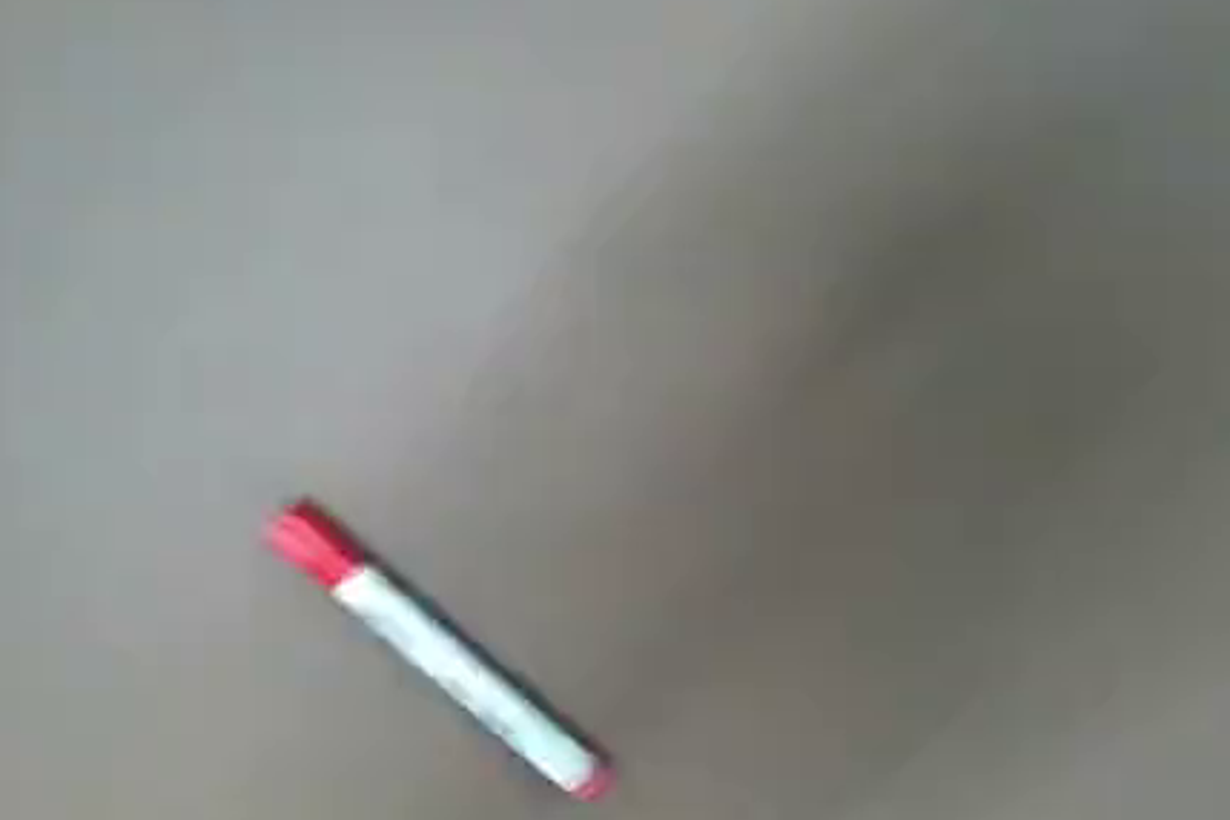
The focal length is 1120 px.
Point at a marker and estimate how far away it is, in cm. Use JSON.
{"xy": [302, 534], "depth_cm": 36.3}
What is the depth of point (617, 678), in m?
0.386
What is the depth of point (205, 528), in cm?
37.1
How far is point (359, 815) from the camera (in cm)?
40.3
